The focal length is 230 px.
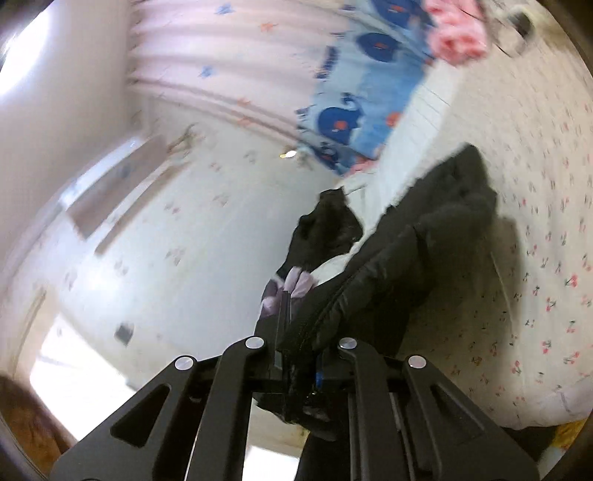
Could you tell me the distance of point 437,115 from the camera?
62.8 centimetres

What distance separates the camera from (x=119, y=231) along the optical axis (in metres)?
1.182

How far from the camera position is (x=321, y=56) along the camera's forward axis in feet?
2.995

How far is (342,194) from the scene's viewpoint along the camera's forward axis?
1229mm

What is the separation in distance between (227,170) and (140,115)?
1.135m

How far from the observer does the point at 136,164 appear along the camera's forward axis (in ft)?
4.279

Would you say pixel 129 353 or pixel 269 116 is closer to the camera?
pixel 129 353

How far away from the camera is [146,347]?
0.910 metres

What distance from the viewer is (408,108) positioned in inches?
33.20

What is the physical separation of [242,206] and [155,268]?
2.401 feet

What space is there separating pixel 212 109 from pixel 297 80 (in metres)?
0.643

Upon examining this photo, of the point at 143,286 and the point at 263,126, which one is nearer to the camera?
the point at 143,286

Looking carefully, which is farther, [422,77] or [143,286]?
[143,286]

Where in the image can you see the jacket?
(419,252)

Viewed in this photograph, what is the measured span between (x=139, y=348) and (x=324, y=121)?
5.302ft

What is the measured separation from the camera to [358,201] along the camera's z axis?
117.3 centimetres

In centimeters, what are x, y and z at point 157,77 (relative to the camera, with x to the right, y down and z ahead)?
(-108.5, -127.8, 118.9)

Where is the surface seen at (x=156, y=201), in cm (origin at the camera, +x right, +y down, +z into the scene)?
(-98.8, -27.8, 138.5)
